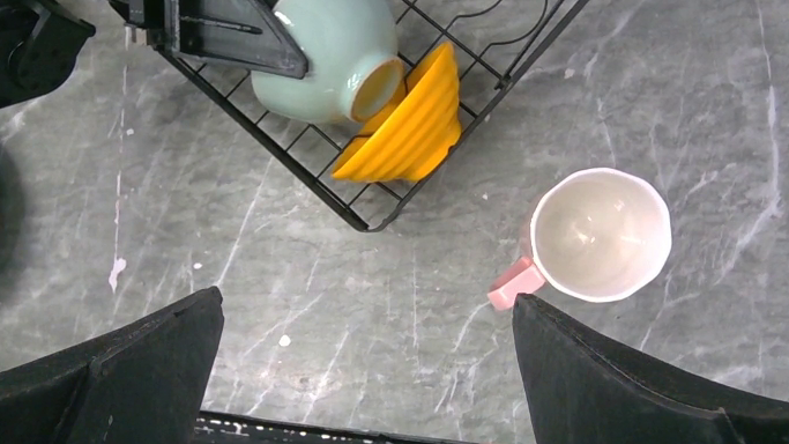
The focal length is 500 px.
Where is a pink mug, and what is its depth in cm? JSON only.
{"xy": [596, 239], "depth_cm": 32.9}
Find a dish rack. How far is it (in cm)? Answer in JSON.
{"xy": [501, 41], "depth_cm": 42.1}
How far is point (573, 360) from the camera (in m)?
0.100
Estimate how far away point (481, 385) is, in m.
0.428
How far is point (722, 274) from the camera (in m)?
0.401
